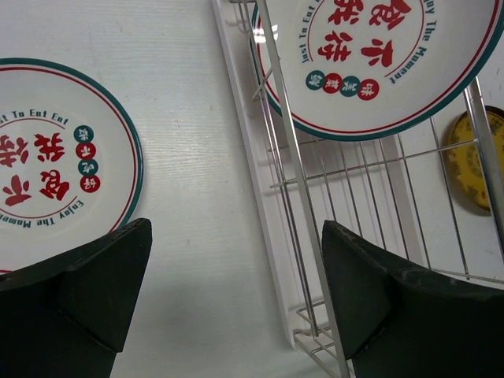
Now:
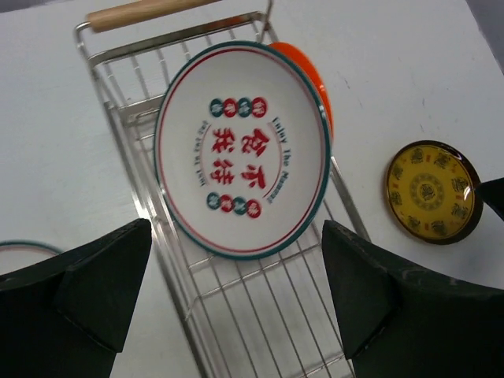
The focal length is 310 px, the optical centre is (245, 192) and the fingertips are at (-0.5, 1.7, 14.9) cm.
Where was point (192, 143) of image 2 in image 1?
[303, 13]
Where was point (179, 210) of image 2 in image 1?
[273, 89]
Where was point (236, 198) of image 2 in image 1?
[347, 78]
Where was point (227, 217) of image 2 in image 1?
[331, 98]
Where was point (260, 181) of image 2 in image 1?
[385, 58]
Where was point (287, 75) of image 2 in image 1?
out of view
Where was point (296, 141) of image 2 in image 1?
[446, 12]
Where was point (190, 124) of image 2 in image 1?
out of view
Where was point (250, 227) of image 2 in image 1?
[359, 110]
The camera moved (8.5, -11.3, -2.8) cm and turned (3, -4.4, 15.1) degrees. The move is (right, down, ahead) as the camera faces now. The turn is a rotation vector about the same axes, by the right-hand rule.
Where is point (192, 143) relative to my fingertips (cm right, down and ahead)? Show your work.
Match in image 1: (303, 13)
Lens distortion: small
With the camera's turn undone = (303, 13) rotated by (-3, 4.4, -15.1) degrees = (280, 20)
Disparity in y = 20 - 143 = -123 px
Pixels from centre = 20 - 192 = -172 px
Depth = (focal length × move down - pixels from centre × move ahead) / disparity = (310 × (-11.3) - (-172) × (-2.8)) / (-123) = (-3503 - 481.6) / (-123) = -3984.6 / (-123) = 32.4 cm
Right of the camera = (x - centre x) × depth / focal length = (192 - 245) × 32.4 / 310 = -5.5 cm
Down from the camera = (y - centre y) × depth / focal length = (143 - 192) × 32.4 / 310 = -5.1 cm
From the fingertips = (right, down, depth) - fingertips = (-5.5, -5.1, 32.4) - (-0.5, 1.7, 14.9) = (-5.0, -6.8, 17.5) cm
Would the fingertips close on that exact spot? no
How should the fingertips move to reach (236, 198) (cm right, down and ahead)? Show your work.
Match in image 1: (347, 78)
Lens distortion: small
With the camera's turn undone = (347, 78) rotated by (-3, 4.4, -15.1) degrees = (340, 68)
Disparity in y = 68 - 198 = -130 px
Pixels from centre = 68 - 192 = -124 px
Depth = (focal length × move down - pixels from centre × move ahead) / disparity = (310 × (-11.3) - (-124) × (-2.8)) / (-130) = (-3503 - 347.2) / (-130) = -3850.2 / (-130) = 29.6 cm
Right of the camera = (x - centre x) × depth / focal length = (236 - 245) × 29.6 / 310 = -0.9 cm
Down from the camera = (y - centre y) × depth / focal length = (198 - 192) × 29.6 / 310 = 0.6 cm
From the fingertips = (right, down, depth) - fingertips = (-0.9, 0.6, 29.6) - (-0.5, 1.7, 14.9) = (-0.4, -1.1, 14.7) cm
Would the fingertips close on that exact spot? no
